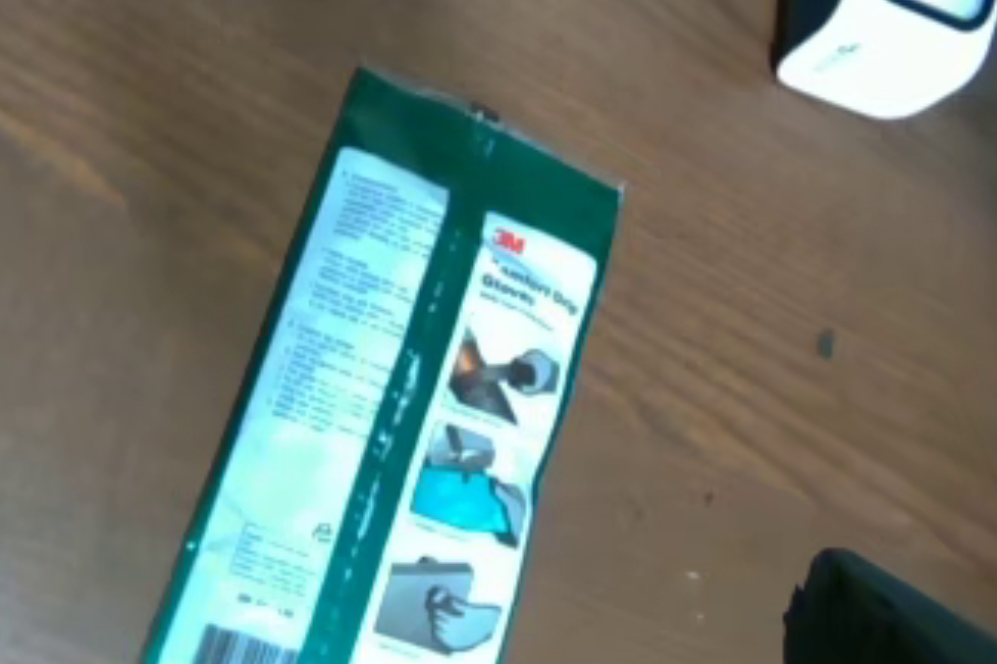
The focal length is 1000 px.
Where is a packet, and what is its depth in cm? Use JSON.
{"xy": [328, 634], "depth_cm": 37.3}
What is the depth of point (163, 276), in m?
0.395
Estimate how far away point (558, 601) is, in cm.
42.0
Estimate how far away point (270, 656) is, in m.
0.364
